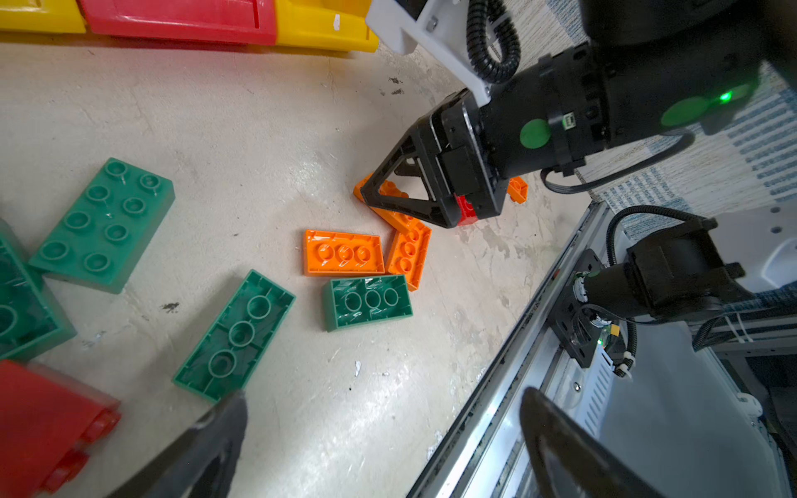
Which side of the green brick at (89, 253) needs a block so the green lego at (366, 299) can't slide sideways into it, left or right, from the camera's view?
right

If the picture were mirrored vertically, on which side of the green brick at (89, 253) would the green lego at (366, 299) show up, right or left?
right

Suppose someone stood far beyond both objects, looking straight back toward the camera. Which would be nearer to them, the green lego at (366, 299) or the green brick at (89, 253)?
the green lego

